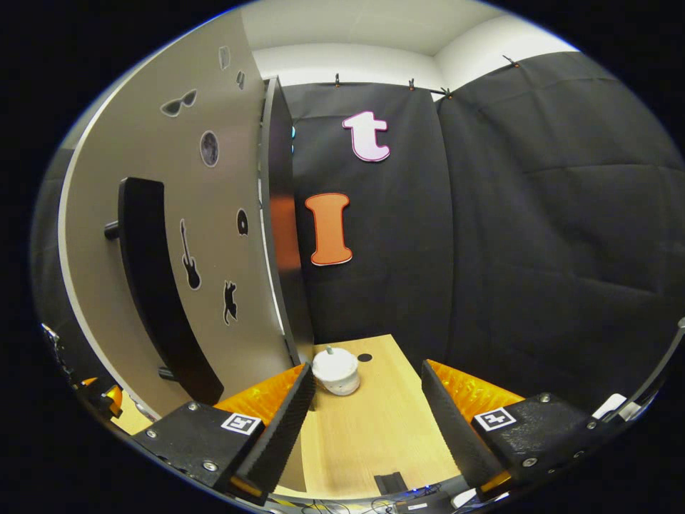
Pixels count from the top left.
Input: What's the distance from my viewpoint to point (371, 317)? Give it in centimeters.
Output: 105.7
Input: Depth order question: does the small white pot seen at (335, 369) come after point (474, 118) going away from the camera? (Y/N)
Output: N.
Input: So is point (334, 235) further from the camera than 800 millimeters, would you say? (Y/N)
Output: Y.
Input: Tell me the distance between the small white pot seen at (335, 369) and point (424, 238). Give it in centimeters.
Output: 74.1
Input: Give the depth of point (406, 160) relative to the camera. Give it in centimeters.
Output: 94.1
